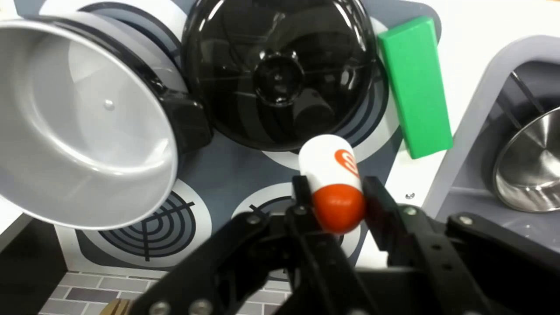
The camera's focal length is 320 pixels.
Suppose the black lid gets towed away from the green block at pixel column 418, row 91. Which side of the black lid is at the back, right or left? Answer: right
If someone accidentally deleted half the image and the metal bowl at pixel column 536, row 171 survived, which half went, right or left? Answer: left
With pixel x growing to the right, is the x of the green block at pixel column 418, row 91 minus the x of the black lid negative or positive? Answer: positive
